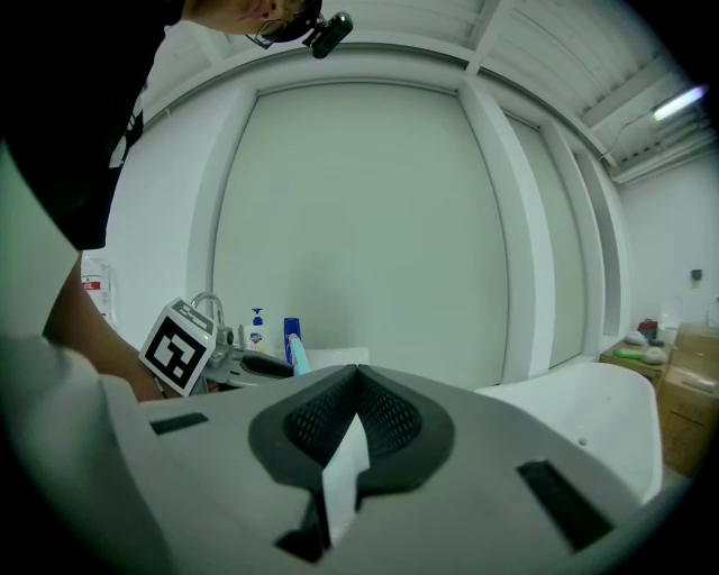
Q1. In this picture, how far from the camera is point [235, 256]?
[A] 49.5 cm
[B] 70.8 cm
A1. [B]

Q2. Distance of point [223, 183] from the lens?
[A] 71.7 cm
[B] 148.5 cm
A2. [A]

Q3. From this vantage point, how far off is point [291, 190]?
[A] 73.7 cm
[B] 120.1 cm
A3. [A]

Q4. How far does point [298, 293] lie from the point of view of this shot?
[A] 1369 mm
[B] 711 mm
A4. [B]

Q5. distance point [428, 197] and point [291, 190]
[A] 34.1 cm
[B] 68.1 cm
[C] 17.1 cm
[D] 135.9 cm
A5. [B]

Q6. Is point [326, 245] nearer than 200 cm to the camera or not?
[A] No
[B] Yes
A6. [B]

